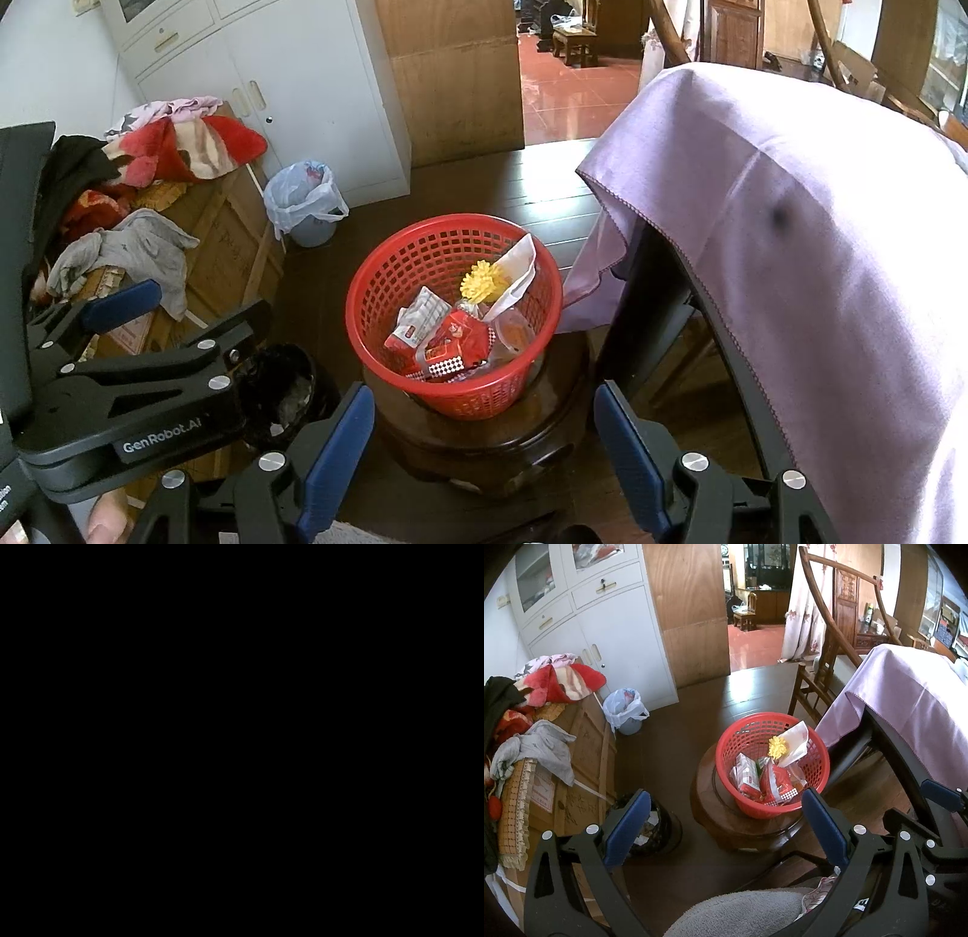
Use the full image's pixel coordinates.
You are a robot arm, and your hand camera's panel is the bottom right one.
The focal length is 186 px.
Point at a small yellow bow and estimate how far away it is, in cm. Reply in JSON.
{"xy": [777, 747], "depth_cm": 37.3}
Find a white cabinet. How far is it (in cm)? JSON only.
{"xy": [611, 629], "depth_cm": 74.5}
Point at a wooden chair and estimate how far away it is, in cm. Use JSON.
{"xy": [826, 665], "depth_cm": 59.5}
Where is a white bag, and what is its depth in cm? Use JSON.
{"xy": [625, 710], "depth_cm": 97.4}
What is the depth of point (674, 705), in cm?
131.9
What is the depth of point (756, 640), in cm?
235.8
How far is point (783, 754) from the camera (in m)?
0.38
